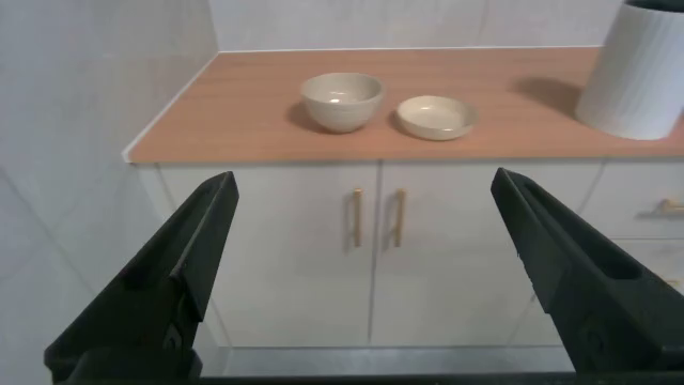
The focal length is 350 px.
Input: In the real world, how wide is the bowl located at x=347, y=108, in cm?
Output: 12 centimetres, roughly.
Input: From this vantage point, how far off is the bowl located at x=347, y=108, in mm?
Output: About 527 millimetres from the camera.
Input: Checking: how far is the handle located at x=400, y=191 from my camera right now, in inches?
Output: The handle located at x=400, y=191 sits about 24 inches away.
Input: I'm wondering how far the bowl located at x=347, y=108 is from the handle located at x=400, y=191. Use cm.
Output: roughly 18 centimetres
